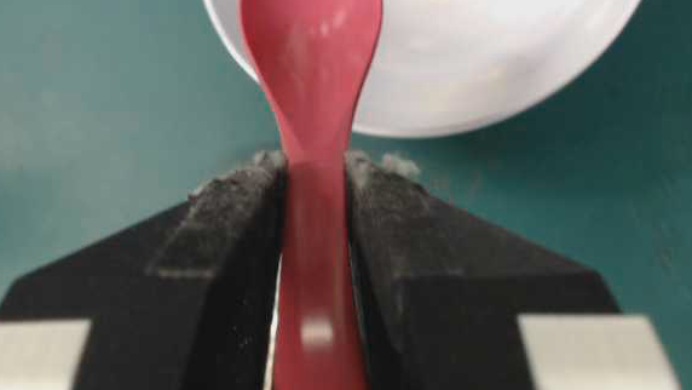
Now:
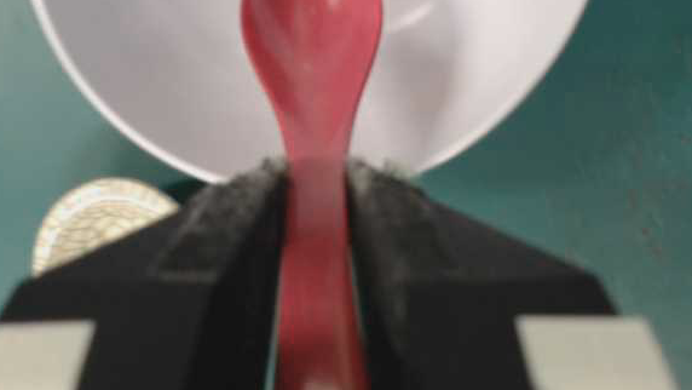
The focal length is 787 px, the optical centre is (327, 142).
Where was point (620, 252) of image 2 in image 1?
[682, 261]
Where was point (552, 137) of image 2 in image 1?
[608, 159]
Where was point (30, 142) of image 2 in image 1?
[137, 185]
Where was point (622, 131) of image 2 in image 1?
[670, 151]
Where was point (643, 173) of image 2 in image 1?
out of view
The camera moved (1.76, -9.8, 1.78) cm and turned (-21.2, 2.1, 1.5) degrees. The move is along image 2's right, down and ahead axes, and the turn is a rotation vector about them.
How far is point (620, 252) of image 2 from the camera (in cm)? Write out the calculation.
Same point in image 1: (682, 261)
Lens distortion: small
With the camera's turn undone = (682, 261) rotated by (21.2, -2.1, -1.5) degrees = (652, -43)
Shift in y = -43 − 252 = -295 px
Pixels from centre = -43 − 142 = -185 px
Depth = (focal length × move down − pixels from centre × move ahead) ÷ shift = (787 × (-9.8) − (-185) × 1.78) ÷ (-295) = (-7712.6 − (-329.3)) ÷ (-295) = -7383.3 ÷ (-295) = 25.0 cm
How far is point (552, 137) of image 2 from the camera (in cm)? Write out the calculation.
Same point in image 1: (608, 159)
Lens distortion: small
With the camera's turn undone = (608, 159) rotated by (21.2, -2.1, -1.5) degrees = (589, -150)
Shift in y = -150 − 137 = -287 px
Pixels from centre = -150 − 142 = -292 px
Depth = (focal length × move down − pixels from centre × move ahead) ÷ shift = (787 × (-9.8) − (-292) × 1.78) ÷ (-287) = (-7712.6 − (-519.76)) ÷ (-287) = -7192.84 ÷ (-287) = 25.1 cm
